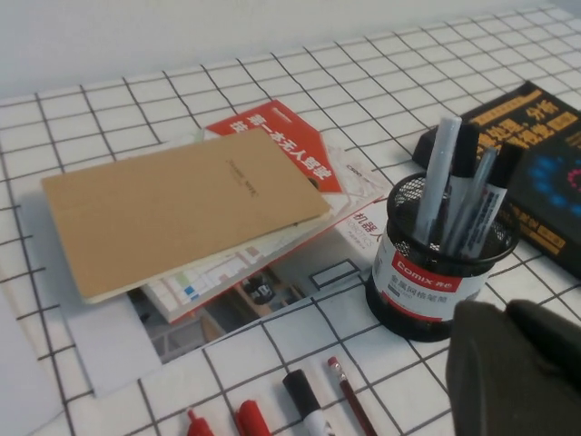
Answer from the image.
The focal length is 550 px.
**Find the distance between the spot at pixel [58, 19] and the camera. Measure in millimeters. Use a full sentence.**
From the viewpoint of this photo, the spot at pixel [58, 19] is 560mm away.

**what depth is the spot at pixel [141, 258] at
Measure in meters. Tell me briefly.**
The spot at pixel [141, 258] is at a depth of 0.407m.

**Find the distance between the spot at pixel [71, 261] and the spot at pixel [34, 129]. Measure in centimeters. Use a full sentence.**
A string stretched from the spot at pixel [71, 261] to the spot at pixel [34, 129] would measure 20.9cm.

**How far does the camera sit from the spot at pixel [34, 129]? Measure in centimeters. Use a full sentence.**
The spot at pixel [34, 129] has a depth from the camera of 54.4cm.

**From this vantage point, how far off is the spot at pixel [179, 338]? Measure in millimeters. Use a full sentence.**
The camera sees the spot at pixel [179, 338] at a depth of 393mm.

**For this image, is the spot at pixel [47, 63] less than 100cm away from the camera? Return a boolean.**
true

